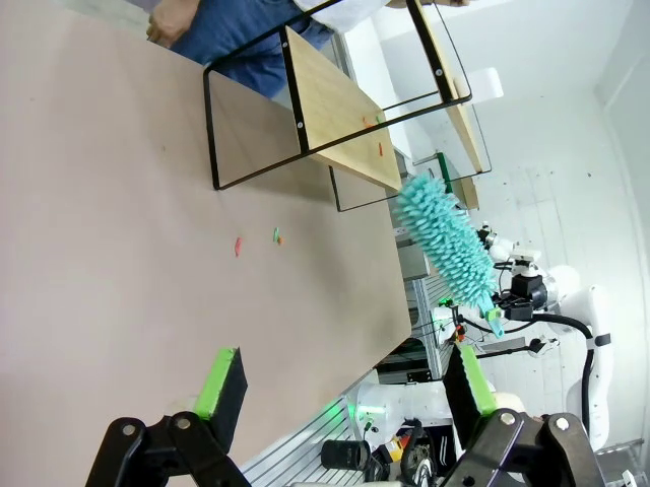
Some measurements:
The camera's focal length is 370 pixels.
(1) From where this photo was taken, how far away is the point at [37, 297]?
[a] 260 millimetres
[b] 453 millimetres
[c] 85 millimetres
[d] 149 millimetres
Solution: a
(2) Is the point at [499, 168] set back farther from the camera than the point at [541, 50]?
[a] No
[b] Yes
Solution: b
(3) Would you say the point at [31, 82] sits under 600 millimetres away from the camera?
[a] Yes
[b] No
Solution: a
